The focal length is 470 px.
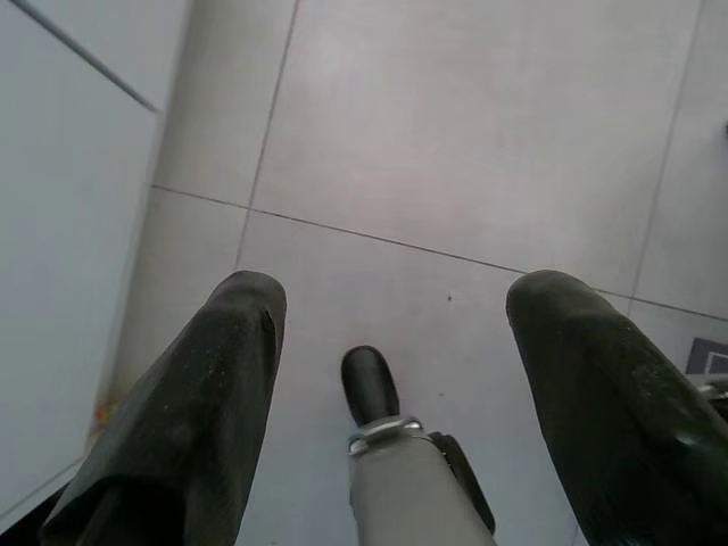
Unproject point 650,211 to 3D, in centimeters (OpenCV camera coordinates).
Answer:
(41.3, -9.1, 67.0)

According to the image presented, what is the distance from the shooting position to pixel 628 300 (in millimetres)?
680

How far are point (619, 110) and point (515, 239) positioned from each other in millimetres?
239

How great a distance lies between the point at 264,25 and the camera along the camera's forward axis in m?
0.664

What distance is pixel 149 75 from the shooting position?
1.801 feet

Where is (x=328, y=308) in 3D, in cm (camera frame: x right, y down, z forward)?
(-5.8, 5.2, 67.5)

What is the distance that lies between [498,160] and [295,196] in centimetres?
30.0

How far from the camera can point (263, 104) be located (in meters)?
0.666

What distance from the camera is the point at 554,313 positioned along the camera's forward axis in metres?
0.084

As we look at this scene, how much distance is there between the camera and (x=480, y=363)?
0.680m

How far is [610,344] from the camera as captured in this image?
70 mm

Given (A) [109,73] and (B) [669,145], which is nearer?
(A) [109,73]

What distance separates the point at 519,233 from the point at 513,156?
0.112m

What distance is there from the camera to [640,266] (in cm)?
67.5

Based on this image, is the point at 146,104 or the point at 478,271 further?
the point at 478,271

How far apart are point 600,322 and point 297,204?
622mm

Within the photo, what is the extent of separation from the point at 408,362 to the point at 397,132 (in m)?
0.335

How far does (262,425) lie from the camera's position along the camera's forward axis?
0.087 meters

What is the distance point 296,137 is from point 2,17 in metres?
0.366

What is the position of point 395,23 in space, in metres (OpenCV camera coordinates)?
(0.039, -0.361, 0.662)

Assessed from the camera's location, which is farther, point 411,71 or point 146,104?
point 411,71
